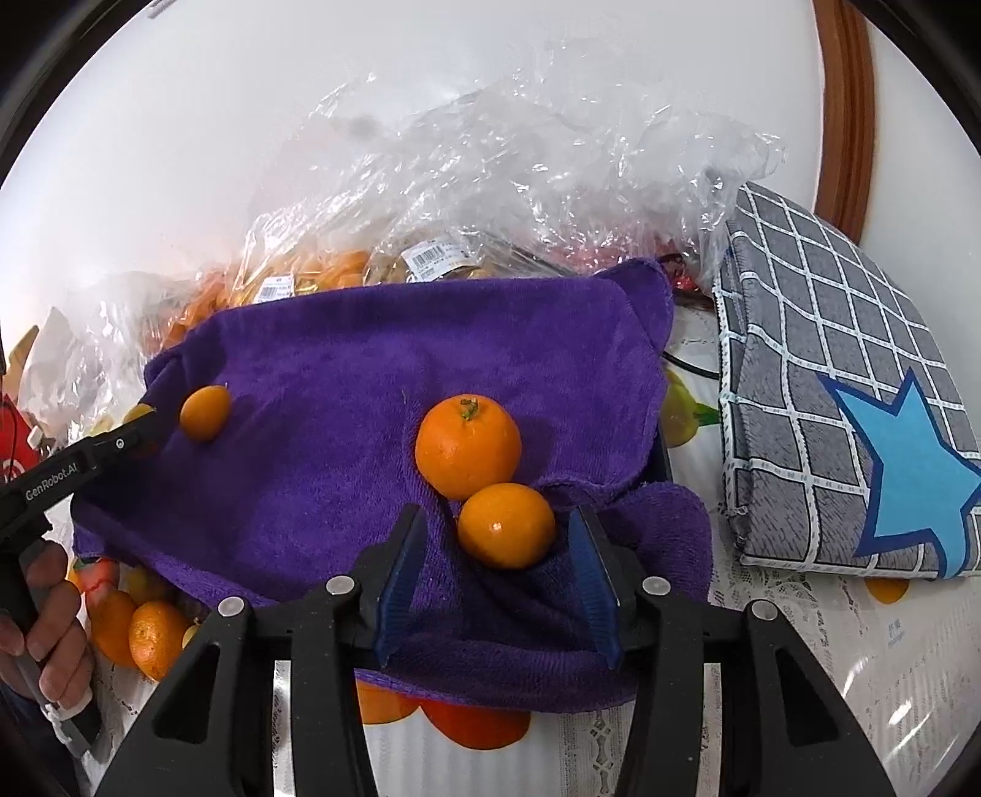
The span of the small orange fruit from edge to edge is 33 mm.
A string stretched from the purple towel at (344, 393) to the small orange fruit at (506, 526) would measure 140 mm.
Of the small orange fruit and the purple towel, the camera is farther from the purple towel.
